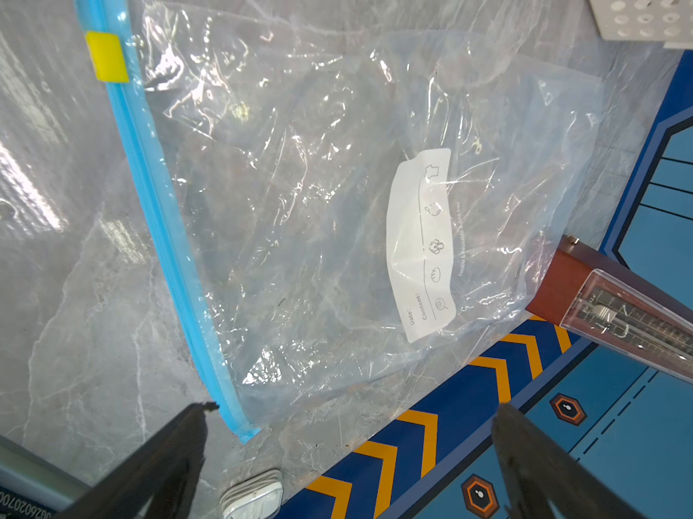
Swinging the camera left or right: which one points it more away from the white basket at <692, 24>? left
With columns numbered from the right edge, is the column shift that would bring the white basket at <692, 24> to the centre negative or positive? positive
